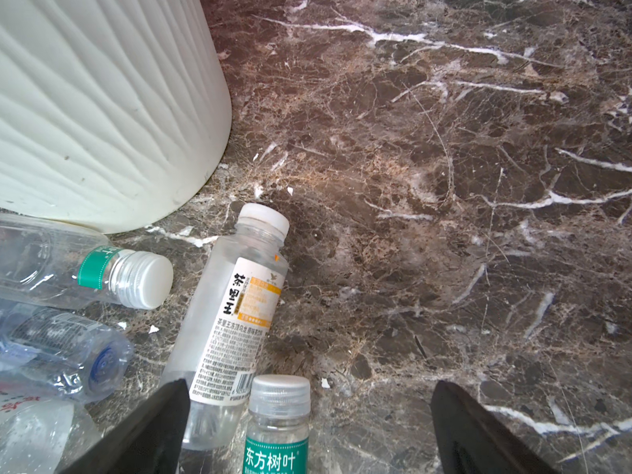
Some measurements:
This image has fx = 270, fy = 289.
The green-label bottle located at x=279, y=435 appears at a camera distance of 154 mm.
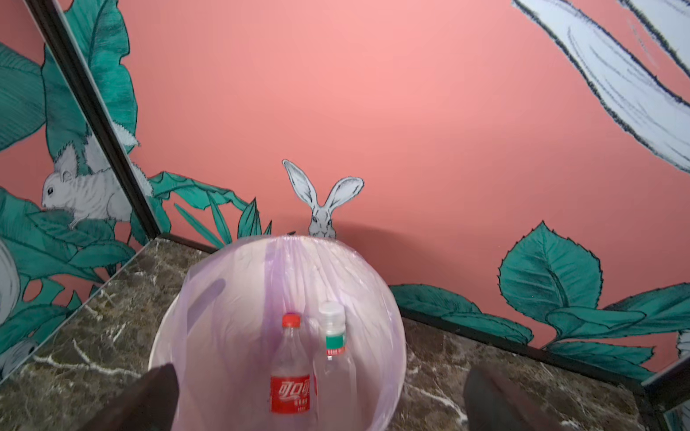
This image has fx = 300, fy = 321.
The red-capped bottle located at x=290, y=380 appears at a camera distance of 428 mm.
